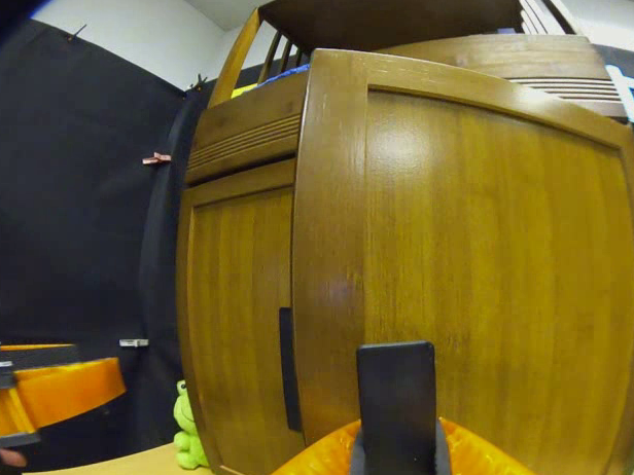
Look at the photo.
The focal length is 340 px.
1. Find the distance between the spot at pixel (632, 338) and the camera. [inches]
5.9
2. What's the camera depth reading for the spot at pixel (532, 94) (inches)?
6.9
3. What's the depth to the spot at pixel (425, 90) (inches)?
6.7
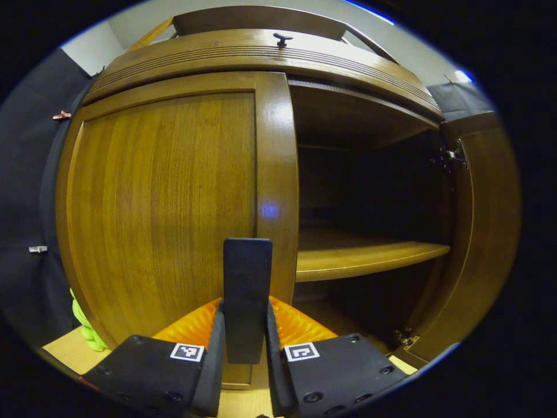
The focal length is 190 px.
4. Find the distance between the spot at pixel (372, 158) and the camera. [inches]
16.7
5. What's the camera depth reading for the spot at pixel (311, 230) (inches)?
19.6
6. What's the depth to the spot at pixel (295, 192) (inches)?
5.9
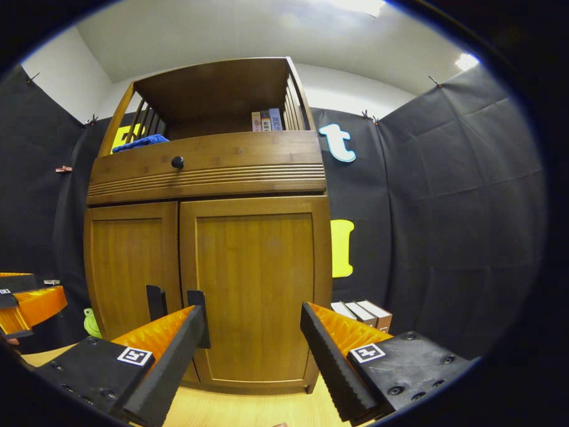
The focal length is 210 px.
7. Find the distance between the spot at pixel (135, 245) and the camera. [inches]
12.5
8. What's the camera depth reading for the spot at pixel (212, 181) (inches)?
14.0
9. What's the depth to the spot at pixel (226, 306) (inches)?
12.7
